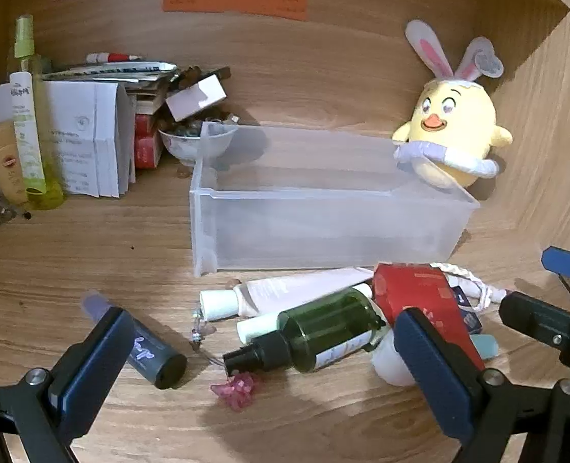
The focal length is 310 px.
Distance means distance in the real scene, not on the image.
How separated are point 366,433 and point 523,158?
44.8cm

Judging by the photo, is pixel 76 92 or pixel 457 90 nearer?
pixel 76 92

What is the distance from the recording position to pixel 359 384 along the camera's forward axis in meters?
0.181

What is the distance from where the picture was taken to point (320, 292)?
0.231m

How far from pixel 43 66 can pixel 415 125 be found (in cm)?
57.1

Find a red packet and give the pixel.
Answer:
[423,300]

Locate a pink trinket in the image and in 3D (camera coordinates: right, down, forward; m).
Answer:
(237, 389), at (-0.027, 0.093, 0.166)

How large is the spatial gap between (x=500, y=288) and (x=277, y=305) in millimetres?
243

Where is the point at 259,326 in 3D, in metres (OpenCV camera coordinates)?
(-0.016, 0.062, 0.197)

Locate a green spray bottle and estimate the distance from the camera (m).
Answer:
(329, 330), 0.172 m

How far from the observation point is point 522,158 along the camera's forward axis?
371 mm

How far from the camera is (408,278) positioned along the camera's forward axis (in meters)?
0.215

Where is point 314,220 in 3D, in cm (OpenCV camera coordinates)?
(2.2, -0.8, 23.5)

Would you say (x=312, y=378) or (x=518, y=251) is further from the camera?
(x=518, y=251)

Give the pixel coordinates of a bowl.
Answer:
[196, 142]

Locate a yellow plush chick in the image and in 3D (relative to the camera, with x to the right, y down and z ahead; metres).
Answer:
(454, 132), at (0.241, -0.137, 0.382)

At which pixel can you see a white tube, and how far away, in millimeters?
[295,290], 230 millimeters

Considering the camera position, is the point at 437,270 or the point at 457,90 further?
the point at 457,90

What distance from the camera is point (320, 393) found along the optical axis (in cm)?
17.3

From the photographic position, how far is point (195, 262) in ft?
0.776

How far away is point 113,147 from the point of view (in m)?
0.279

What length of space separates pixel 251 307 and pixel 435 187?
0.803ft

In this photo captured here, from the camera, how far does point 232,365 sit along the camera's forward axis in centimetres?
15.8
